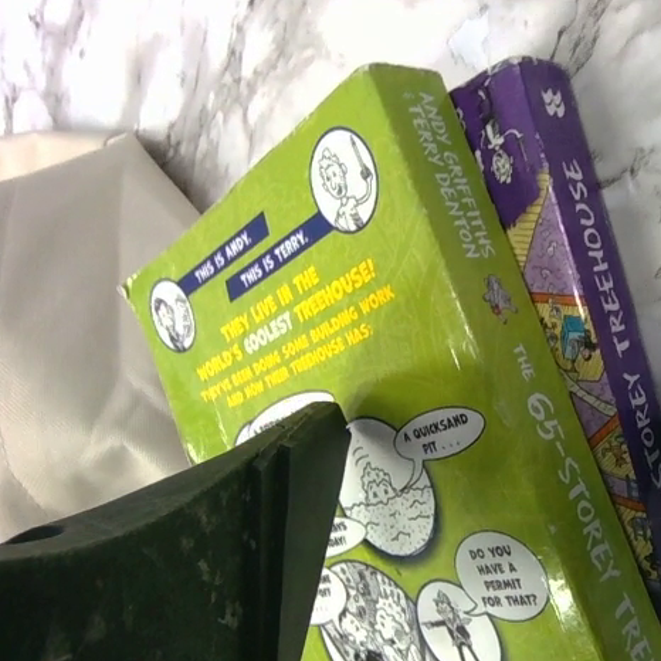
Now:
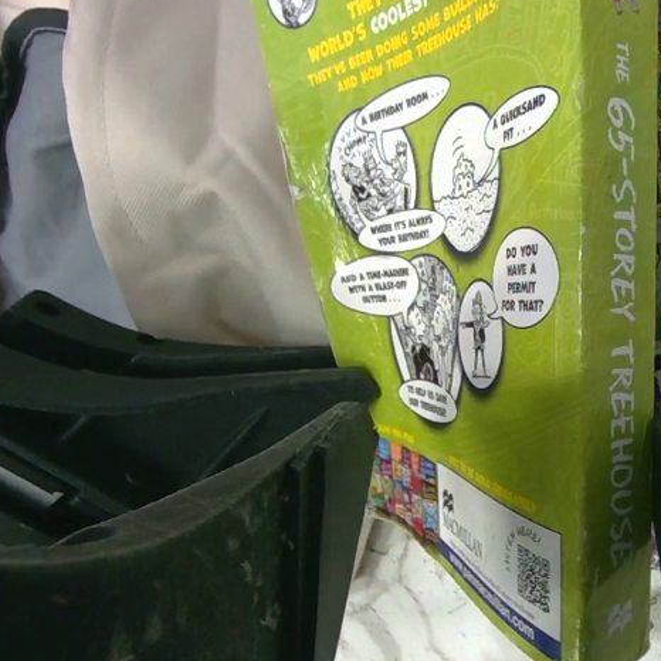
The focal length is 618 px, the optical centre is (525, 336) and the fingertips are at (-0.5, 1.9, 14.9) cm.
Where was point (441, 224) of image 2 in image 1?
[361, 530]
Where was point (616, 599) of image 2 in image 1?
out of view
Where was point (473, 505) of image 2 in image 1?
out of view
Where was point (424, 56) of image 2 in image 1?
[300, 373]
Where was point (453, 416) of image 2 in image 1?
out of view
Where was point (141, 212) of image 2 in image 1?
[37, 479]
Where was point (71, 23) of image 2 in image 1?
out of view
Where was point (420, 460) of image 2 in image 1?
out of view
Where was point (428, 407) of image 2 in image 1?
out of view
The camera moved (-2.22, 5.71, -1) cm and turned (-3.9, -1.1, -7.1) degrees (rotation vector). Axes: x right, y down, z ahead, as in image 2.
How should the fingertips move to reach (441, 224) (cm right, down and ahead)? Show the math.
Match in image 1: (361, 530)
Lens distortion: small
With the camera's turn undone = (361, 530) rotated by (3.9, 1.1, 7.1) degrees = (357, 464)
Disparity in y = 464 - 224 = 240 px
Pixels from centre = 464 - 336 = 128 px
Depth = (focal length · move down - pixels from centre · move ahead) / disparity = (618 · 5.71 - 128 · (-1)) / 240 = (3528.78 - (-128)) / 240 = 3656.78 / 240 = 15.2 cm
Right of the camera = (x - centre x) · depth / focal length = (441 - 525) · 15.2 / 618 = -2.1 cm
Down from the camera = (y - centre y) · depth / focal length = (224 - 336) · 15.2 / 618 = -2.8 cm
Offset = (right, down, depth) - fingertips = (-2.1, -2.8, 15.2) - (-0.5, 1.9, 14.9) = (-1.6, -4.7, 0.3) cm
Between the fingers? no
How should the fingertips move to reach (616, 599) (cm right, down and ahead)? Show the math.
Match in image 1: out of view, so can't triangulate
Depth by eye ≈ 13.5 cm
Right of the camera = (x - centre x) · depth / focal length = (616 - 525) · 13.5 / 618 = 2.0 cm
Down from the camera = (y - centre y) · depth / focal length = (599 - 336) · 13.5 / 618 = 5.7 cm
Offset = (right, down, depth) - fingertips = (2.0, 5.7, 13.5) - (-0.5, 1.9, 14.9) = (2.5, 3.8, -1.4) cm
Between the fingers? maybe
